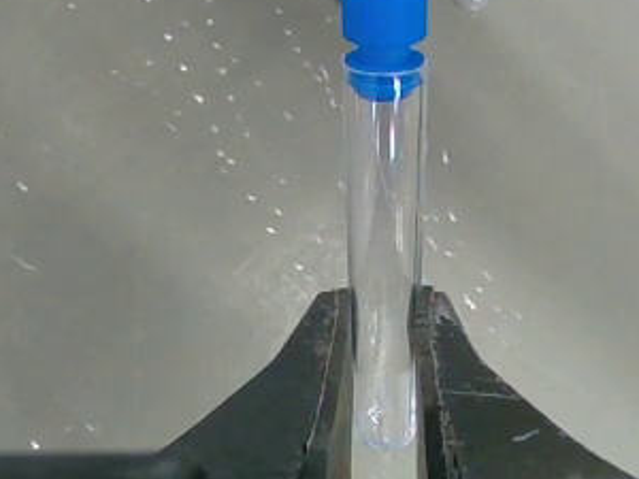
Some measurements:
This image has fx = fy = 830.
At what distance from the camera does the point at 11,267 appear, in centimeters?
26.0 cm or so.
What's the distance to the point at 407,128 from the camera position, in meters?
That's 0.127 m.
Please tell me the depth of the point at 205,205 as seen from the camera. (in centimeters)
Estimated at 28.2 cm.
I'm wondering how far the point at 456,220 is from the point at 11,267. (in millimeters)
Straight line: 154 mm.
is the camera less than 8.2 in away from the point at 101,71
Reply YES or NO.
NO
